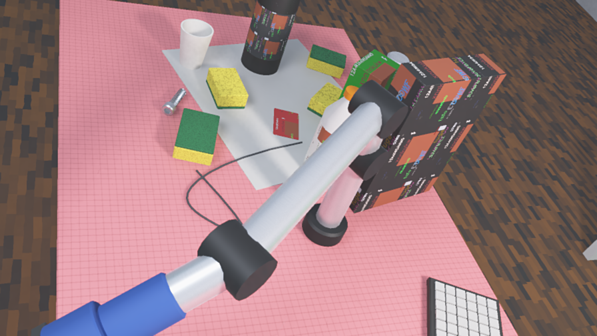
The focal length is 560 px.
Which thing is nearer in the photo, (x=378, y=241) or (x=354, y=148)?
(x=354, y=148)

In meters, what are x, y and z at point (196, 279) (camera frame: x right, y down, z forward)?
(-0.099, 0.109, 0.549)

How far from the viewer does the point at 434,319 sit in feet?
2.93

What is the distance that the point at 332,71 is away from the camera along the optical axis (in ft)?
4.35

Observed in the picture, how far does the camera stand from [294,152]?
1100mm

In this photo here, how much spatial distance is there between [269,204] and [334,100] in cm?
64.2

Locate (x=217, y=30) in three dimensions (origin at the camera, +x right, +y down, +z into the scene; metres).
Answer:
(-0.193, -0.327, 1.334)

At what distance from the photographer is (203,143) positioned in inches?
38.97

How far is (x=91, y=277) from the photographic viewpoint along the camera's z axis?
2.572 ft

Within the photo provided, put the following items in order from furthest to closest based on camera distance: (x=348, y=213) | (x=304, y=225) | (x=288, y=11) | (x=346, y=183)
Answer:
1. (x=288, y=11)
2. (x=348, y=213)
3. (x=304, y=225)
4. (x=346, y=183)

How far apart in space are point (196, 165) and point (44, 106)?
1209 mm

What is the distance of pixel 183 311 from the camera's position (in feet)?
1.81

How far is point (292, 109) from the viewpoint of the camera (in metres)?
1.20

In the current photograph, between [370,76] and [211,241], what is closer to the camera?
[211,241]

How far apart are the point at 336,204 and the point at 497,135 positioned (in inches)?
80.46

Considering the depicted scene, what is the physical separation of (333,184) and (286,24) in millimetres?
444

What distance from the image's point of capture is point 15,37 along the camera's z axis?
217.2cm
